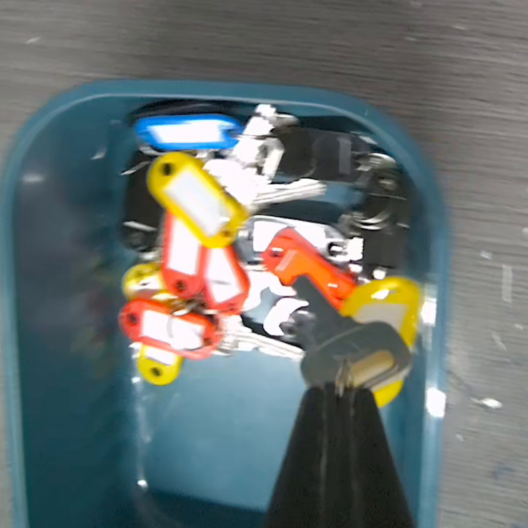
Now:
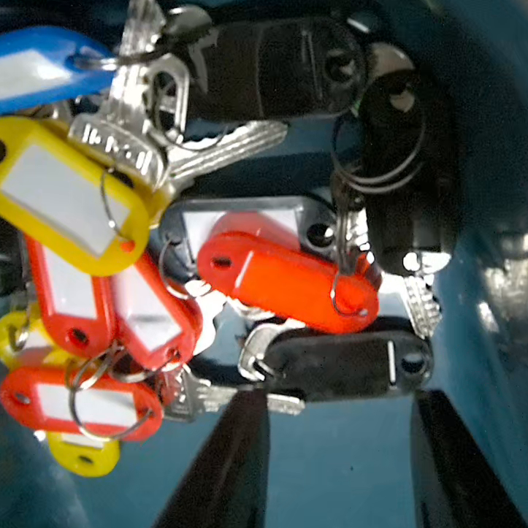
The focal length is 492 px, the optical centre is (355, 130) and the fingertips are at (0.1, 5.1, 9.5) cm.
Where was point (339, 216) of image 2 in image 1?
[345, 240]
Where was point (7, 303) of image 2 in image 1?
[140, 256]
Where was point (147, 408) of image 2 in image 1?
[208, 338]
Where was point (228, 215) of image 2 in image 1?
[285, 227]
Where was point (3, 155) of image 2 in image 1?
[170, 172]
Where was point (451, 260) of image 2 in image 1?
[401, 277]
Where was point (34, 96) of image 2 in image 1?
[198, 144]
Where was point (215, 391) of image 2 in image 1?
[249, 336]
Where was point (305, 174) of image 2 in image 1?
[330, 214]
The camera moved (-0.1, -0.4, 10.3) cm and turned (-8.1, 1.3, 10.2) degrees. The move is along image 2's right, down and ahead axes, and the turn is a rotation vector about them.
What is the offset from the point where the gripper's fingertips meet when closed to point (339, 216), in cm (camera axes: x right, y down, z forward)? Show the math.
In image 1: (345, 240)
Lens distortion: small, but non-square pixels can throw off triangulation
Depth by eye ≈ 11.4 cm
Right of the camera = (x − centre x) × depth / focal length = (339 − 355) × 11.4 / 492 = -0.4 cm
Down from the camera = (y − centre y) × depth / focal length = (216 − 130) × 11.4 / 492 = 2.0 cm
Offset = (right, down, depth) − fingertips = (-0.4, 2.0, 11.4) − (0.1, 5.1, 9.5) = (-0.5, -3.1, 1.9) cm
Between the fingers? no
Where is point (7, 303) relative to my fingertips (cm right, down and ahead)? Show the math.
In image 1: (140, 256)
Lens distortion: small
With the camera's turn undone = (140, 256) rotated by (8.1, -1.3, -10.2) degrees = (153, 221)
Parallax in x = 153 − 7 = 146 px
Pixels from centre = 153 − 355 = -202 px
Depth = (focal length × move right − pixels from centre × move ahead) / parallax = (492 × (-0.1) − (-202) × 10.3) / 146 = (-49.2 − (-2080.6)) / 146 = 2031.4 / 146 = 13.9 cm
Right of the camera ≈ -9.8 cm
Down from the camera ≈ 4.6 cm
Offset = (right, down, depth) − fingertips = (-9.8, 4.6, 13.9) − (0.1, 5.1, 9.5) = (-9.9, -0.5, 4.4) cm
Between the fingers? no
